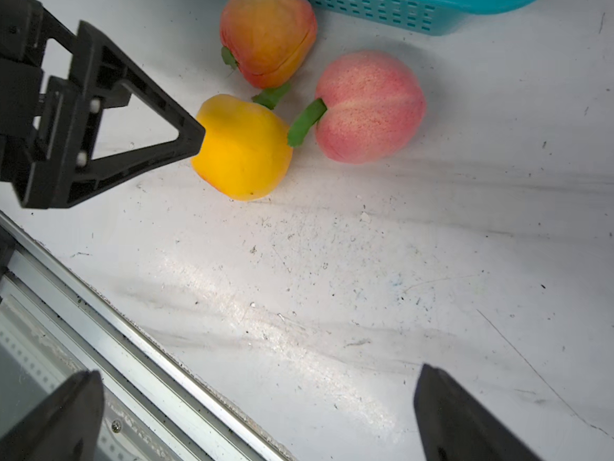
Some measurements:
Is the yellow-orange round toy peach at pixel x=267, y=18 situated farther than 100 mm from the tips of the gripper's fingers, straight-line?
a) Yes
b) No
Answer: a) Yes
Tell me if the fingertips are on the left or right side of the green leaf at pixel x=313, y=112 as seen in the image.
a) left
b) right
Answer: a) left
Would going 400 mm forward take the gripper's fingertips beyond the green leaf?
a) No
b) Yes
Answer: b) Yes
With the yellow-orange round toy peach as the fixed target, is the green leaf moved down or up in the image?
a) up
b) down
Answer: a) up
